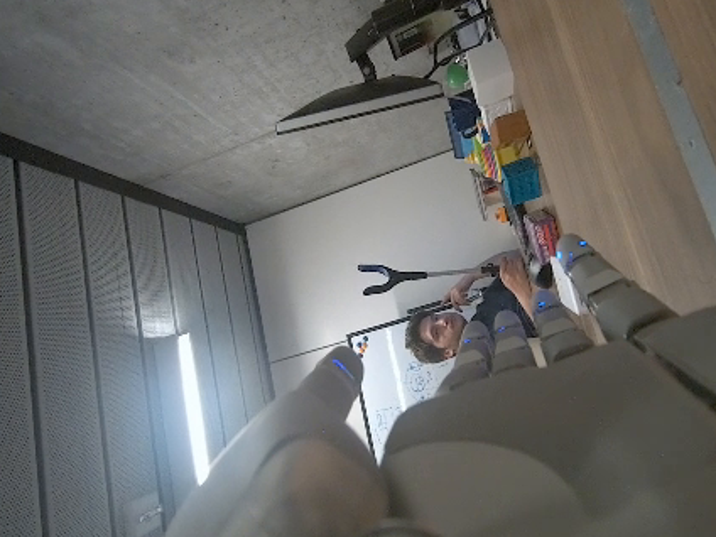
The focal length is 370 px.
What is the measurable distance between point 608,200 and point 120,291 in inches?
74.60

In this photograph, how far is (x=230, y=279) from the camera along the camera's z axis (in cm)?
241.2

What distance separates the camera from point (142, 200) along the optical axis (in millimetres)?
1978

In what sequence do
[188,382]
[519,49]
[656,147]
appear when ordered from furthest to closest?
[188,382], [519,49], [656,147]

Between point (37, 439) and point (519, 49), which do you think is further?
point (37, 439)

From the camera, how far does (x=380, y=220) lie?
2370 millimetres

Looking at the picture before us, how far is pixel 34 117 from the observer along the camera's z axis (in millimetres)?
1448

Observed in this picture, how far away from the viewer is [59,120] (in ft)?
4.862

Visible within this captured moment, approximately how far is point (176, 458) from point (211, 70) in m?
1.419

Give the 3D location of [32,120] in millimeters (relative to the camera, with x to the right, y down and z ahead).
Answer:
(-1095, -464, 1463)

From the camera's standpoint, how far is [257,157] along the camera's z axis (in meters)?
1.959

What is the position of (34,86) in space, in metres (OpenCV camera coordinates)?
(-0.990, -0.519, 1.330)

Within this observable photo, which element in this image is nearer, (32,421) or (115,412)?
(32,421)

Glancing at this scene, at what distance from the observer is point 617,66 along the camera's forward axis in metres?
0.202

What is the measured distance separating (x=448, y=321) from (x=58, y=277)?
4.787 feet

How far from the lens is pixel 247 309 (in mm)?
2467

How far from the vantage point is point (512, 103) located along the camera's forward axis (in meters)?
0.673

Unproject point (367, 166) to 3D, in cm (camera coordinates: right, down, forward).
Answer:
(7.3, -55.9, 225.8)

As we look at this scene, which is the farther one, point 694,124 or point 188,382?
point 188,382

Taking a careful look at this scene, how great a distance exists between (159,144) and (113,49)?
0.497m

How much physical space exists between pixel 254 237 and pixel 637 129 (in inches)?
102.86

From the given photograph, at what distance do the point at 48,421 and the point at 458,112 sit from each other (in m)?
1.559

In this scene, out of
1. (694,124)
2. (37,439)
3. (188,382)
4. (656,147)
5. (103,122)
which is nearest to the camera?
(694,124)
